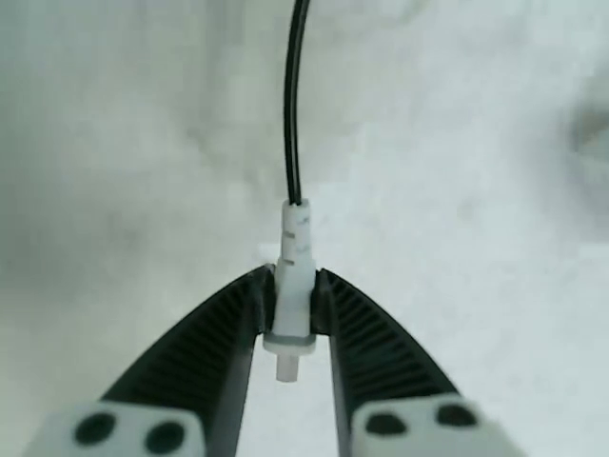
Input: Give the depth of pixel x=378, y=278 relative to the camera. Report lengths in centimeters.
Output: 16.0
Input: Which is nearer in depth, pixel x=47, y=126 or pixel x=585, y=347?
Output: pixel x=47, y=126
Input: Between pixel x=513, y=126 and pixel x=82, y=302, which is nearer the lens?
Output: pixel x=513, y=126
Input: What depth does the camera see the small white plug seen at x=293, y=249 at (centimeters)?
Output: 13.1
